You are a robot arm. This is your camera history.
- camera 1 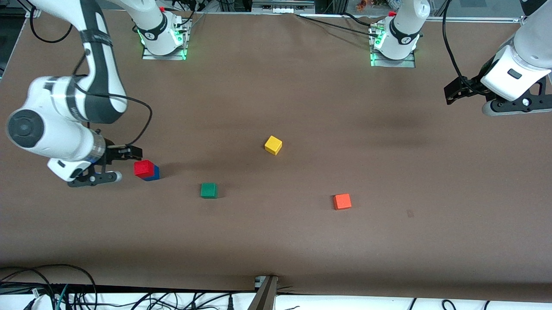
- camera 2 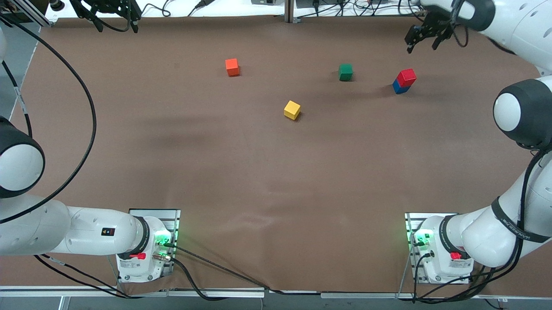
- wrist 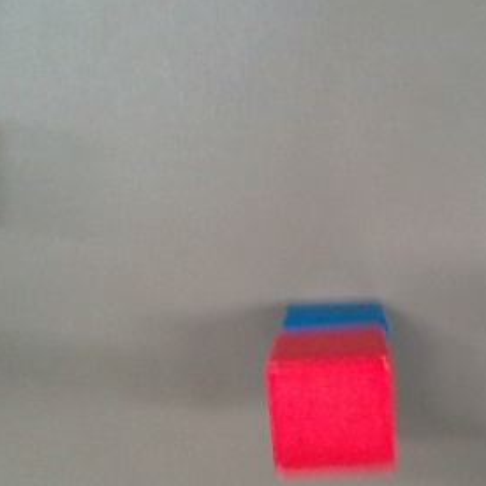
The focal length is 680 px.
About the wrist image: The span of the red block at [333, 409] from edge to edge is 2.0 in.
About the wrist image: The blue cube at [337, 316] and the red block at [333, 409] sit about 2.6 in from each other.
